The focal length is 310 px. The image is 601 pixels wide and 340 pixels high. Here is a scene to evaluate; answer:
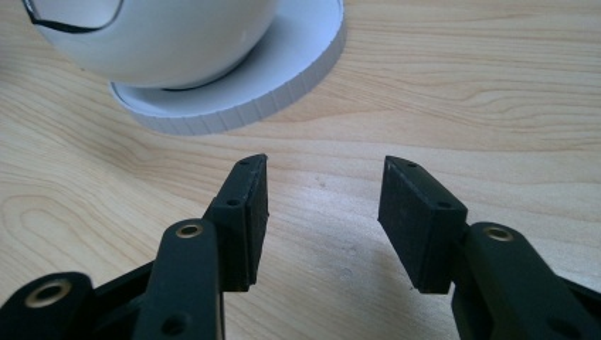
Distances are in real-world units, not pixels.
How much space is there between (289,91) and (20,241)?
0.16m

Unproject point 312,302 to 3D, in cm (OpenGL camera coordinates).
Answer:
(0.5, -5.0, -11.5)

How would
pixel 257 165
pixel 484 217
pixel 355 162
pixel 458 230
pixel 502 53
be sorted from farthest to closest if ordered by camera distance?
pixel 502 53 → pixel 355 162 → pixel 484 217 → pixel 257 165 → pixel 458 230

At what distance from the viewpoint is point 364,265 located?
0.12 meters

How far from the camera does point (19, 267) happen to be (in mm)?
151

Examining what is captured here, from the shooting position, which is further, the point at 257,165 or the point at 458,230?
the point at 257,165

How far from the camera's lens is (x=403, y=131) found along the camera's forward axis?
0.495 feet

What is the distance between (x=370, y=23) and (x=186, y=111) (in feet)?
0.44

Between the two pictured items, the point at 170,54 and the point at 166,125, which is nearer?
the point at 170,54

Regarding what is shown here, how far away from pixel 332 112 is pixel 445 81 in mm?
62

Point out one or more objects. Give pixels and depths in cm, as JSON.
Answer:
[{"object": "bowl", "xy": [162, 34], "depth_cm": 12.7}]

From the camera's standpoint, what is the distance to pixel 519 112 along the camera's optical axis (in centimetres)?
14.3

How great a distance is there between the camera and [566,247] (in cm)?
10.8

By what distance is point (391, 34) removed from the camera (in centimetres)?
19.5

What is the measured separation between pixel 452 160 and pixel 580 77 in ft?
0.26

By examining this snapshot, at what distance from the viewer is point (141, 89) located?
0.19 m

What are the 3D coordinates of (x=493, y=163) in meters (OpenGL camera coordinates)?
(0.083, 0.003, -0.131)

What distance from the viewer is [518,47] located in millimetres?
167
